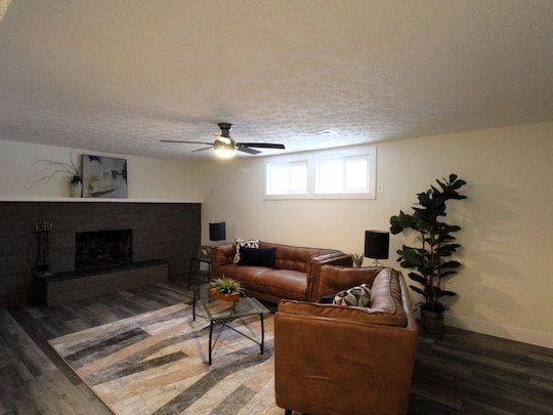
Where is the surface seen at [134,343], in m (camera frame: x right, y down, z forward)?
(-1.51, 1.45, 3.13)

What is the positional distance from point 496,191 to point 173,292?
16.1 ft

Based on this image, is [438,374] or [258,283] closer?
[438,374]

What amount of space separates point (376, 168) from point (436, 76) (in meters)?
2.27

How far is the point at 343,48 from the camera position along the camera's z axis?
1.71 meters

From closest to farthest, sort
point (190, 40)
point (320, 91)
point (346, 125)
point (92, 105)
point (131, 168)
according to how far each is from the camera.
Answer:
point (190, 40) → point (320, 91) → point (92, 105) → point (346, 125) → point (131, 168)

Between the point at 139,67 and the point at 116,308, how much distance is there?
352cm

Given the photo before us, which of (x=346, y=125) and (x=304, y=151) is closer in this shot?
(x=346, y=125)

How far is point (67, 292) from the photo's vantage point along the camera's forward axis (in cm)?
445

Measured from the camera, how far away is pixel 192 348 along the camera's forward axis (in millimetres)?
3032

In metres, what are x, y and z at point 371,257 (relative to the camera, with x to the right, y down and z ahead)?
(1.22, 0.64, 3.69)

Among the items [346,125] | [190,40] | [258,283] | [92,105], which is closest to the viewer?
[190,40]

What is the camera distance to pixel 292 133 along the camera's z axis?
3.75 meters

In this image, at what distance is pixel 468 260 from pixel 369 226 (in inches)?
51.8

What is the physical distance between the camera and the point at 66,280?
4455mm

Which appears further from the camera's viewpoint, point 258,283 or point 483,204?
point 258,283

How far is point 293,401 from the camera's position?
1.85 metres

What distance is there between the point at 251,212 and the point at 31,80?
3973 millimetres

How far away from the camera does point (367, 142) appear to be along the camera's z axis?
4.27 metres

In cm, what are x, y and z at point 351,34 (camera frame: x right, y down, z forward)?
(41, -94, 156)

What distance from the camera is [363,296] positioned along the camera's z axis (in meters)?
2.30

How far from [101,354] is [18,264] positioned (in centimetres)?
266

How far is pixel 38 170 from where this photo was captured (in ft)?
15.3
